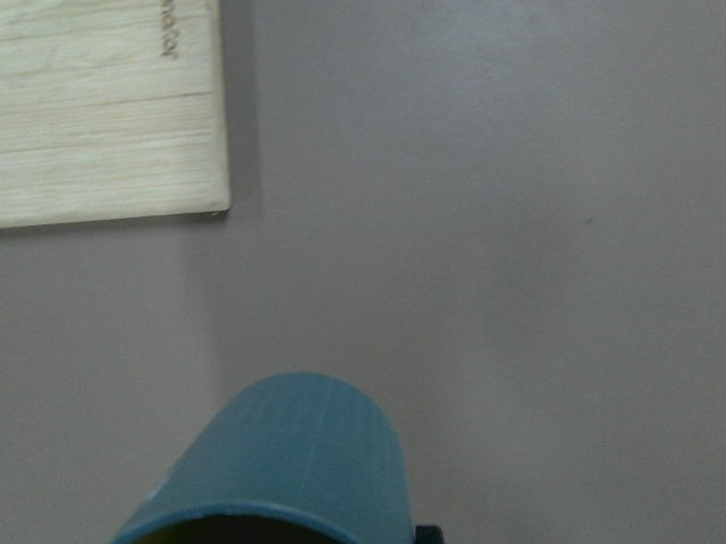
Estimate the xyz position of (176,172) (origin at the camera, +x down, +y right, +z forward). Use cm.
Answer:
(-5.4, -10.4, 29.1)

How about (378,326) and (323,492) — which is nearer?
(323,492)

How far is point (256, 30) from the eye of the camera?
0.304 m

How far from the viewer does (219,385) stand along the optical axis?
0.304m

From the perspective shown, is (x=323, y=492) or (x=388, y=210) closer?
(x=323, y=492)

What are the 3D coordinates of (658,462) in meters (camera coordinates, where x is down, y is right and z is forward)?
(0.101, 0.154, 0.274)

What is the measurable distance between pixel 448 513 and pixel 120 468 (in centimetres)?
19.2

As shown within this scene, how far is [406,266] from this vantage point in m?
0.292

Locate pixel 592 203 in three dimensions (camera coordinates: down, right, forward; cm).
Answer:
(-3.6, 12.2, 28.1)

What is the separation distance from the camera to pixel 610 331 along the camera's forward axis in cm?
27.8

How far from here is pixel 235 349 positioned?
0.995ft

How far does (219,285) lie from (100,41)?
0.155 m

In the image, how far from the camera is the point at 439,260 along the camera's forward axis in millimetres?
290

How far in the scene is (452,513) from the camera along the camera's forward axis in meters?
0.286

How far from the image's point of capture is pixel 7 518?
319 millimetres

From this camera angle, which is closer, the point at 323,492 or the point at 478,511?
the point at 323,492

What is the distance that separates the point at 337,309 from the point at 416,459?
0.306ft

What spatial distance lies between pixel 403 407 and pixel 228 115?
195 mm

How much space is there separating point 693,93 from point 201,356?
307 mm

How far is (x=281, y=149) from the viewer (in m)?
0.302

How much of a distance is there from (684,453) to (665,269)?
97 mm
